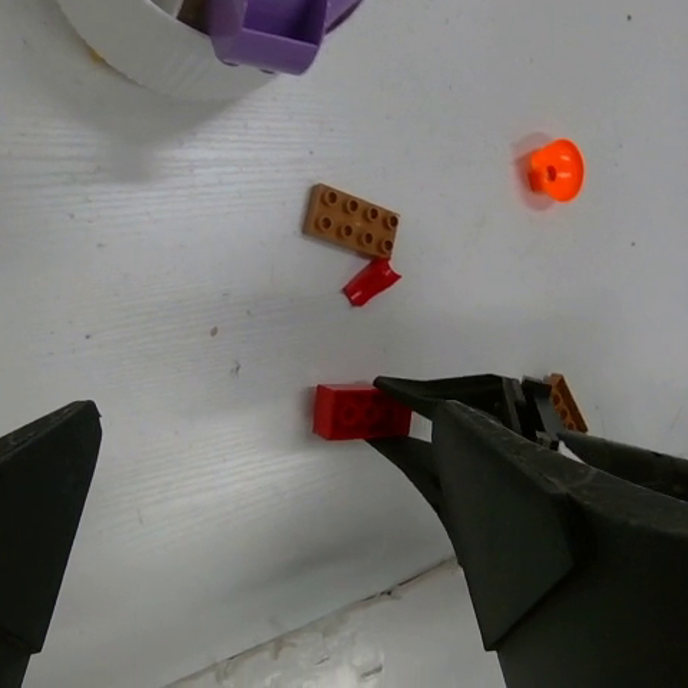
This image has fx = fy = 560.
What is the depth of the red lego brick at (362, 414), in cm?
35.6
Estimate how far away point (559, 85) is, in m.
0.44
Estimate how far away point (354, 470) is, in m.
0.38
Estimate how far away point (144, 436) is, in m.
0.32
